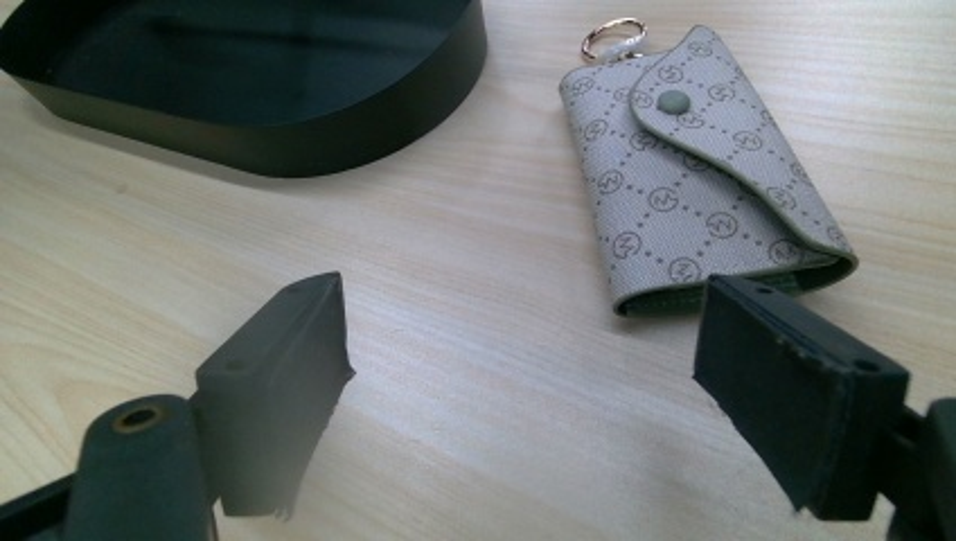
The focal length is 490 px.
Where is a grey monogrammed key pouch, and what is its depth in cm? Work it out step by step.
Location: (711, 208)
Edge pixels: (591, 199), (790, 149)
Apparent span = sqrt((790 - 591)^2 + (199 - 149)^2) = 205 px
Physical span: about 6.0 cm
Depth = focal length * physical span / apparent span = 490 * 6.0 / 205 = 14.3 cm
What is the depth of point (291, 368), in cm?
7.3
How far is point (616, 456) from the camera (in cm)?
13.1
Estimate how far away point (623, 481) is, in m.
0.128
